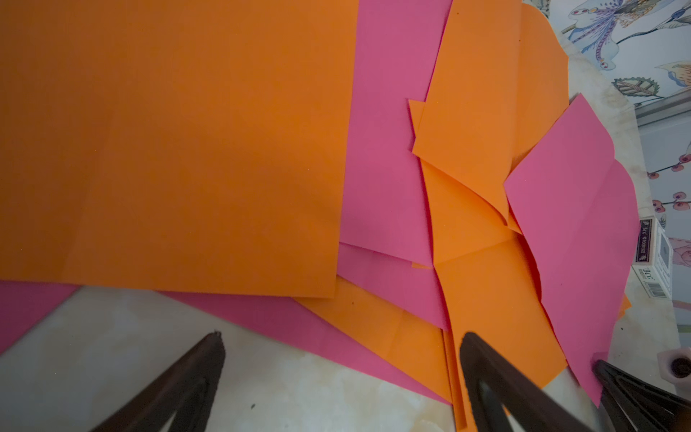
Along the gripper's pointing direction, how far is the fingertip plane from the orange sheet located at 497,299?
About 70 mm.

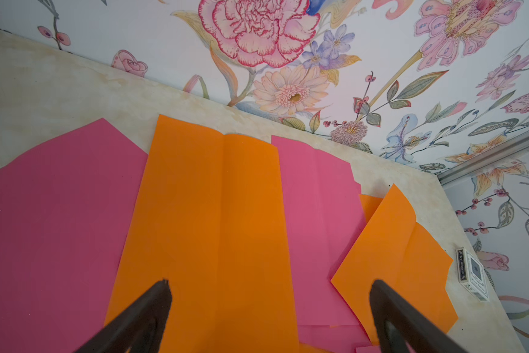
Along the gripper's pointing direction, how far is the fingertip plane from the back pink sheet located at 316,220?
About 226 mm.

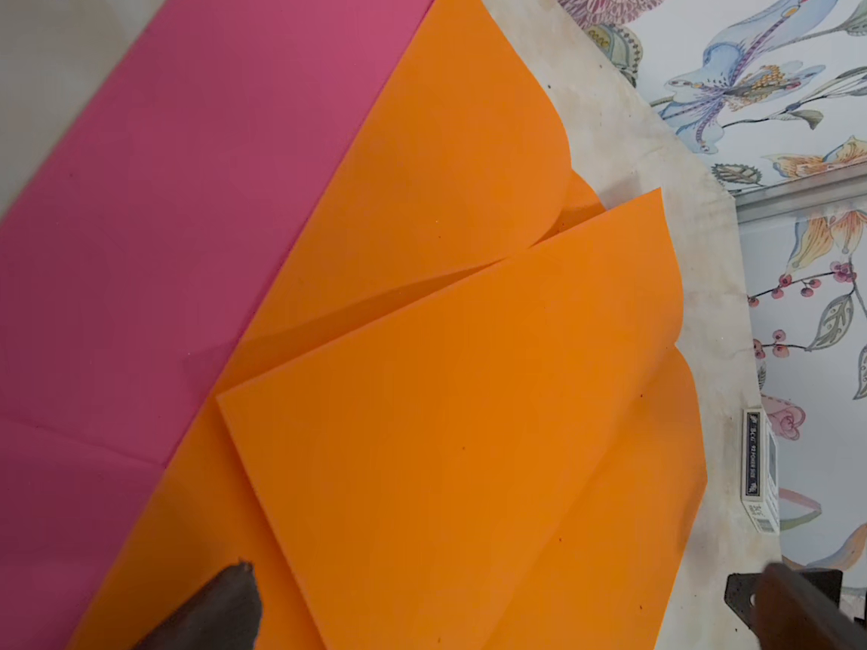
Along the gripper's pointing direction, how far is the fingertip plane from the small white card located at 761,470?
About 286 mm.

